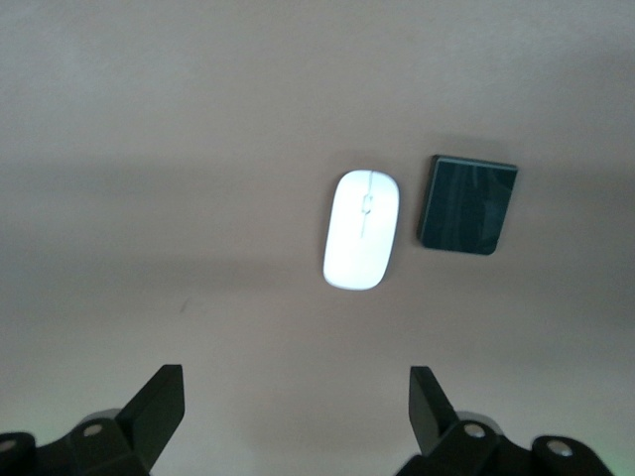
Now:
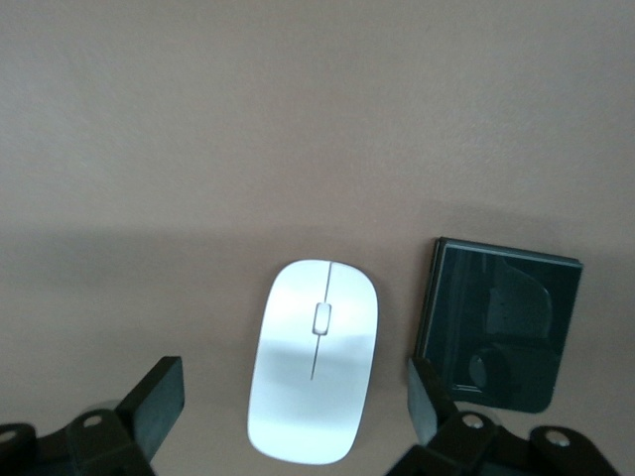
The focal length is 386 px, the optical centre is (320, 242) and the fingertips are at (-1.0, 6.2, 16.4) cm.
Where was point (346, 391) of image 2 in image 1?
[380, 244]
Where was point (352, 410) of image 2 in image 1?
[383, 255]
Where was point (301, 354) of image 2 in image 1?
[355, 224]
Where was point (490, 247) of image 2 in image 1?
[465, 160]
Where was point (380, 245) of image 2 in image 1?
[399, 160]
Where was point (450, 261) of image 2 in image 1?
[441, 169]
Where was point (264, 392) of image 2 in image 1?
[334, 248]
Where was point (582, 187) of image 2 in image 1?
[524, 121]
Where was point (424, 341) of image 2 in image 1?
[424, 218]
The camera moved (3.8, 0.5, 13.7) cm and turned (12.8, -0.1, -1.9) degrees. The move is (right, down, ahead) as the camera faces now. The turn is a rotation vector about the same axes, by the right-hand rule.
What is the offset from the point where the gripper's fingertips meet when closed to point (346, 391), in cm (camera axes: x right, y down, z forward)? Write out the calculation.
In image 1: (380, 244)
Lens distortion: small
With the camera's turn undone = (380, 244) rotated by (-12.8, 0.1, 1.9) degrees = (381, 334)
Parallax in y = 334 - 391 = -57 px
Pixels from centre = 334 - 242 = 92 px
Depth = (focal length * move down - pixels from centre * move ahead) / parallax = (386 * 0.5 - 92 * 13.7) / (-57) = (193 - 1260.4) / (-57) = -1067.4 / (-57) = 18.7 cm
Right of the camera = (x - centre x) * depth / focal length = (346 - 320) * 18.7 / 386 = 1.3 cm
Down from the camera = (y - centre y) * depth / focal length = (391 - 242) * 18.7 / 386 = 7.2 cm
From the fingertips = (right, down, depth) - fingertips = (1.3, 7.2, 18.7) - (-1.0, 6.2, 16.4) = (2.3, 1.0, 2.3) cm
Would closing now pinch that exact spot? no
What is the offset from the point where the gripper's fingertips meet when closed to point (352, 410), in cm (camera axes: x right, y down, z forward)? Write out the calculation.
In image 1: (383, 255)
Lens distortion: small
With the camera's turn undone = (383, 255) rotated by (-12.8, 0.1, 1.9) degrees = (384, 346)
Parallax in y = 346 - 410 = -64 px
Pixels from centre = 346 - 242 = 104 px
Depth = (focal length * move down - pixels from centre * move ahead) / parallax = (386 * 0.5 - 104 * 13.7) / (-64) = (193 - 1424.8) / (-64) = -1231.8 / (-64) = 19.2 cm
Right of the camera = (x - centre x) * depth / focal length = (352 - 320) * 19.2 / 386 = 1.6 cm
Down from the camera = (y - centre y) * depth / focal length = (410 - 242) * 19.2 / 386 = 8.4 cm
From the fingertips = (right, down, depth) - fingertips = (1.6, 8.4, 19.2) - (-1.0, 6.2, 16.4) = (2.6, 2.2, 2.8) cm
Would closing now pinch that exact spot? no
